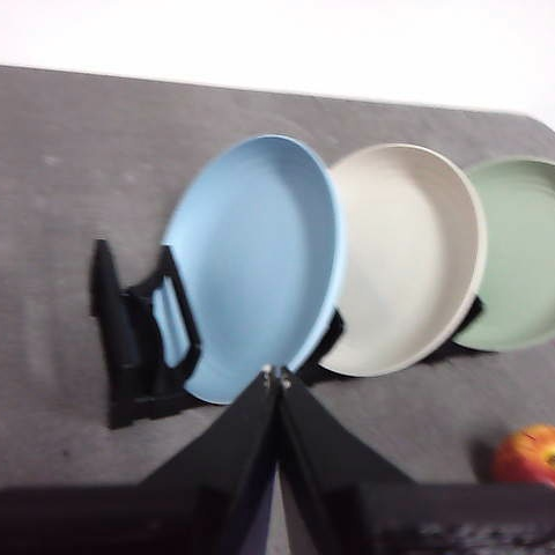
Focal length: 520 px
[request] To approach the dark red apple from its side facing away from the gripper, should you come in from the left or right, in the camera's view?
[reply] Right
[request] Would shifting the gripper slightly rightward, as seen by the camera, bring it nearer to the dark red apple?
[reply] Yes
[request] If an object sitting exactly at the photo's centre swapped places with the cream-white plate seen at column 406, row 256, which way would that object move, left or right?
[reply] Right
